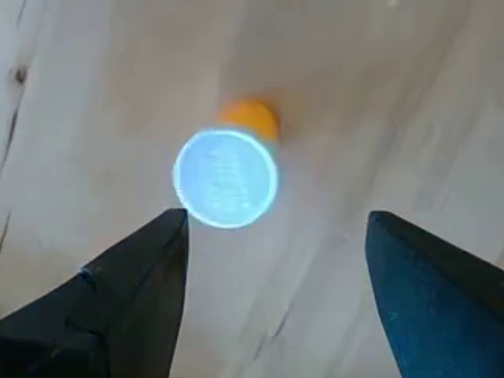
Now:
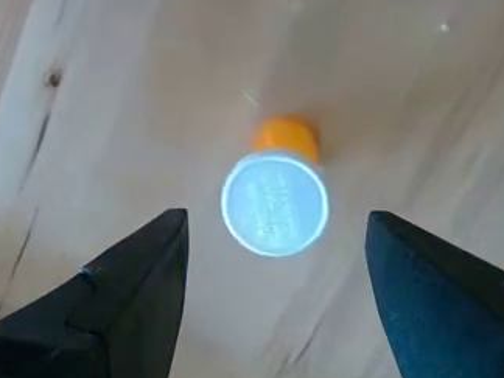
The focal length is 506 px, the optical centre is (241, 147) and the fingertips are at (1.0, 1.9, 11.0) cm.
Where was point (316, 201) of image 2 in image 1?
[264, 172]
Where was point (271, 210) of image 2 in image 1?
[222, 183]
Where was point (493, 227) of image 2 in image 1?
[456, 196]
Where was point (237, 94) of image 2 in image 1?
[197, 81]
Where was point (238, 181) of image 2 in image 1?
[188, 155]
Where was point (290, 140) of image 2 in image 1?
[246, 120]
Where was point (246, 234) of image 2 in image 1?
[199, 206]
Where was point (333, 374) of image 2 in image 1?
[310, 352]
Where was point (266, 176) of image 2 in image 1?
[215, 150]
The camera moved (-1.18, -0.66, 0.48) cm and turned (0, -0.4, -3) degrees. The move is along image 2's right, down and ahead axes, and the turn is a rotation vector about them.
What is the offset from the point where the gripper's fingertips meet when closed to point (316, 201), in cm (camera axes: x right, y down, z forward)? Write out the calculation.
Match in image 1: (264, 172)
Lens distortion: small
Corrected for the turn = (264, 172) rotated by (0, 0.4, 3) degrees = (266, 173)
Shift in x = 266 - 316 = -50 px
Pixels from centre = 266 - 241 = 25 px
Depth = (focal length * move right - pixels from centre * move ahead) / shift = (506 * (-1.18) - 25 * 0.48) / (-50) = (-597.08 - 12) / (-50) = -609.08 / (-50) = 12.2 cm
Right of the camera = (x - centre x) * depth / focal length = (316 - 241) * 12.2 / 506 = 1.8 cm
Down from the camera = (y - centre y) * depth / focal length = (201 - 147) * 12.2 / 506 = 1.3 cm
From the fingertips = (right, down, depth) - fingertips = (1.8, 1.3, 12.2) - (1.0, 1.9, 11.0) = (0.8, -0.6, 1.2) cm
Between the fingers? maybe
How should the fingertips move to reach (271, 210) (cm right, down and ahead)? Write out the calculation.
Match in image 1: (222, 183)
Lens distortion: small
Corrected for the turn = (222, 183) rotated by (0, 0.4, 3) degrees = (224, 182)
Shift in x = 224 - 271 = -47 px
Pixels from centre = 224 - 241 = -17 px
Depth = (focal length * move right - pixels from centre * move ahead) / shift = (506 * (-1.18) - (-17) * 0.48) / (-47) = (-597.08 - (-8.16)) / (-47) = -588.92 / (-47) = 12.5 cm
Right of the camera = (x - centre x) * depth / focal length = (271 - 241) * 12.5 / 506 = 0.7 cm
Down from the camera = (y - centre y) * depth / focal length = (210 - 147) * 12.5 / 506 = 1.6 cm
From the fingertips = (right, down, depth) - fingertips = (0.7, 1.6, 12.5) - (1.0, 1.9, 11.0) = (-0.3, -0.3, 1.5) cm
Between the fingers? no
